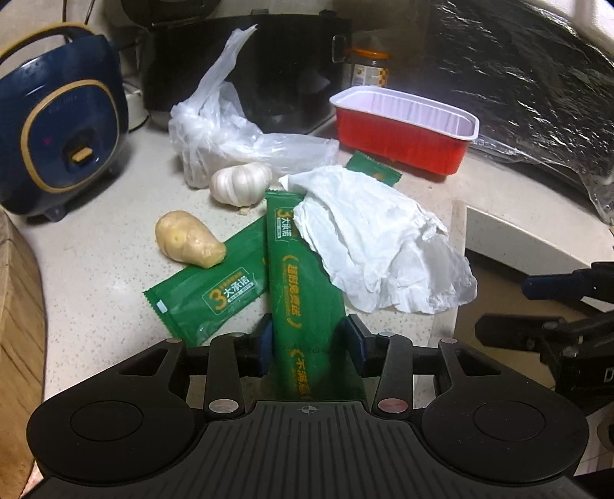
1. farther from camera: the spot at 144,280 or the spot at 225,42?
The spot at 225,42
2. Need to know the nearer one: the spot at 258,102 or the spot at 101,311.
The spot at 101,311
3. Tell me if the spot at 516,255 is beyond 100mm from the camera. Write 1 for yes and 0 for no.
1
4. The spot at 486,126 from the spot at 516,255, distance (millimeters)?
About 199mm
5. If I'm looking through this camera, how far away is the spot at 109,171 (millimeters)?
About 305mm
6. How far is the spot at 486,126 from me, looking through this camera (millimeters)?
About 331mm
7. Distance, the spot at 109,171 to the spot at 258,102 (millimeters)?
About 218mm
